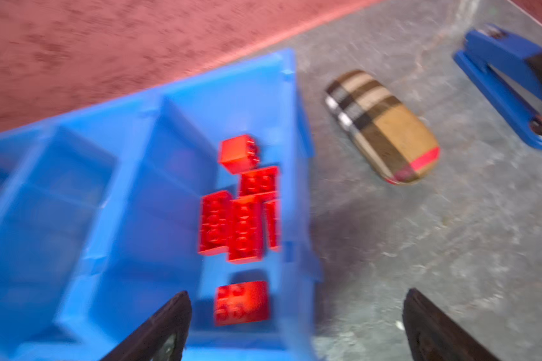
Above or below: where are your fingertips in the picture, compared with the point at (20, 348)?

Above

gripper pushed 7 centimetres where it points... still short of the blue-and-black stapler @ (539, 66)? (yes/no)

Yes

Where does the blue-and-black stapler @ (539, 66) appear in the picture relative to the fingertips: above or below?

Above

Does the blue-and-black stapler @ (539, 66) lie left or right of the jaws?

Right

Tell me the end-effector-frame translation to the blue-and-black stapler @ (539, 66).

Right 22.2 centimetres / up 8.6 centimetres / forward 15.2 centimetres

